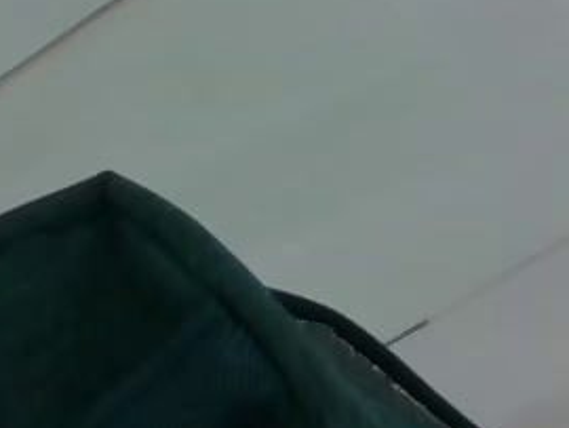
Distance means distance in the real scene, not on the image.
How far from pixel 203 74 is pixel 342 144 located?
98mm

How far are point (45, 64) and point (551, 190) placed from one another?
1.039 ft

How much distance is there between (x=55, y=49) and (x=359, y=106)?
15.8 centimetres

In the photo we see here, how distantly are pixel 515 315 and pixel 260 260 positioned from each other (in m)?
0.209

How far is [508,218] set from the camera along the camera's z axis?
2.350 feet

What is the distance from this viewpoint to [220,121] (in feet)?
1.869

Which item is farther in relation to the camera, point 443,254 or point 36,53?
point 443,254

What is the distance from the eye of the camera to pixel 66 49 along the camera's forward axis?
19.75 inches

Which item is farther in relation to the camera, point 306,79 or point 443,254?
point 443,254

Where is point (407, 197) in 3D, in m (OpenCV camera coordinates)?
(0.062, -0.009, 0.668)

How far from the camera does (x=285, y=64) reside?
555 millimetres

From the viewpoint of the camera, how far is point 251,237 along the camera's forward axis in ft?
2.125

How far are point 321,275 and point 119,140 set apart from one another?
0.182 metres

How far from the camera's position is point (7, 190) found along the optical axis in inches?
21.85

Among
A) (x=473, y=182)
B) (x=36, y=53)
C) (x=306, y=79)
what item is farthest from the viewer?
(x=473, y=182)

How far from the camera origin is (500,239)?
0.732 m

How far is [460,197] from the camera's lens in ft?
2.247

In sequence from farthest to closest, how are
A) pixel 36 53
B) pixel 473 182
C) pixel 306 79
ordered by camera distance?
1. pixel 473 182
2. pixel 306 79
3. pixel 36 53

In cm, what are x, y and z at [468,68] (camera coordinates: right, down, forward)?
(8.4, -6.7, 60.3)

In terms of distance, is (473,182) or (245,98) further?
(473,182)

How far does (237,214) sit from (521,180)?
160mm

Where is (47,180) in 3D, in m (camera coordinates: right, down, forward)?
(-0.104, -0.014, 0.560)

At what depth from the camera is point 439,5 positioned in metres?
0.562
